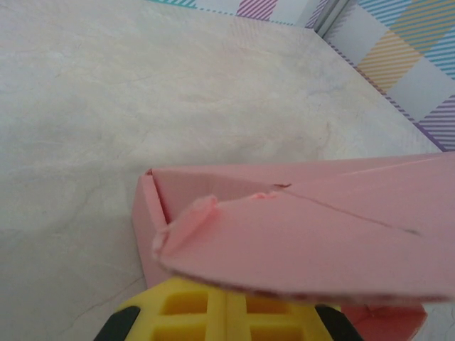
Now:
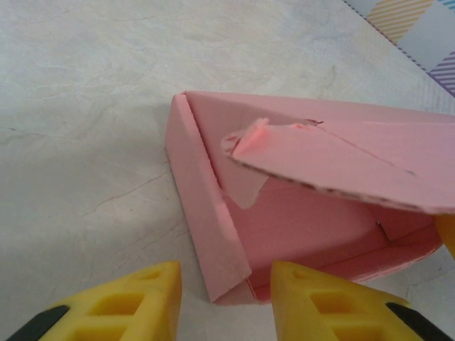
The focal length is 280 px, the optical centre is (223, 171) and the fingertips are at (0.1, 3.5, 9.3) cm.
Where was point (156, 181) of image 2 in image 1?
[141, 281]
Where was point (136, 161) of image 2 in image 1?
[123, 257]
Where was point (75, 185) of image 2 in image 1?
[51, 294]
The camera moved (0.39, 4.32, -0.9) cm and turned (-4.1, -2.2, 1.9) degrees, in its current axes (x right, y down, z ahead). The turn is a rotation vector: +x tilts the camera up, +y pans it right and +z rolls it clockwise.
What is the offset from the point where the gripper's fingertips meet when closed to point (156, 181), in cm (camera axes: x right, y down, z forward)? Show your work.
In image 1: (141, 281)
Lens distortion: small
Corrected for the turn = (141, 281) rotated by (4.1, 2.2, -1.9) degrees = (158, 260)
Shift in y = 260 - 181 = 79 px
Pixels from centre = 260 - 171 = 89 px
Depth = (focal length · move down - pixels from centre · move ahead) / shift = (280 · 4.32 - 89 · (-0.9)) / 79 = (1209.6 - (-80.1)) / 79 = 1289.7 / 79 = 16.3 cm
Right of the camera = (x - centre x) · depth / focal length = (156 - 223) · 16.3 / 280 = -3.9 cm
Down from the camera = (y - centre y) · depth / focal length = (181 - 171) · 16.3 / 280 = 0.6 cm
From the fingertips = (right, down, depth) - fingertips = (-3.9, 0.6, 16.3) - (0.1, 3.5, 9.3) = (-4.0, -2.9, 7.0) cm
Would closing now pinch that exact spot? no
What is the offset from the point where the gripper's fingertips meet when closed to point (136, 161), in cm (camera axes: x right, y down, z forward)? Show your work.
In image 1: (123, 257)
Lens distortion: small
Corrected for the turn = (123, 257) rotated by (4.1, 2.2, -1.9) degrees = (139, 238)
Shift in y = 238 - 161 = 77 px
Pixels from centre = 238 - 171 = 67 px
Depth = (focal length · move down - pixels from centre · move ahead) / shift = (280 · 4.32 - 67 · (-0.9)) / 77 = (1209.6 - (-60.3)) / 77 = 1269.9 / 77 = 16.5 cm
Right of the camera = (x - centre x) · depth / focal length = (136 - 223) · 16.5 / 280 = -5.1 cm
Down from the camera = (y - centre y) · depth / focal length = (161 - 171) · 16.5 / 280 = -0.6 cm
From the fingertips = (right, down, depth) - fingertips = (-5.1, -0.6, 16.5) - (0.1, 3.5, 9.3) = (-5.2, -4.1, 7.2) cm
Would closing now pinch that exact spot? no
